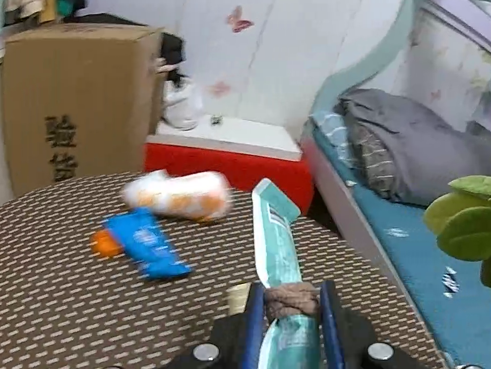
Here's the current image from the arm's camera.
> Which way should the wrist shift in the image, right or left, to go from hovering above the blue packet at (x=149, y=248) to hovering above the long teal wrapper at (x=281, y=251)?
Right.
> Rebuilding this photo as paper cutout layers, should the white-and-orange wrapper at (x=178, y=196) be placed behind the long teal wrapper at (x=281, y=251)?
Yes.
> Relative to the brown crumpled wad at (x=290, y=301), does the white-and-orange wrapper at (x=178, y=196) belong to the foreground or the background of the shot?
The background.
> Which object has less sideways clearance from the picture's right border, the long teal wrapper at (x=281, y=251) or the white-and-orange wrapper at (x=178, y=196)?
The long teal wrapper.
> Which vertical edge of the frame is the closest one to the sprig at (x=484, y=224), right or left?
Right.
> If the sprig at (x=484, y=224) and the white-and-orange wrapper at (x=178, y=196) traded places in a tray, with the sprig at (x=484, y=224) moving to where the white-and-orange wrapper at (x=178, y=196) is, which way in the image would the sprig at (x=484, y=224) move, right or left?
Left.
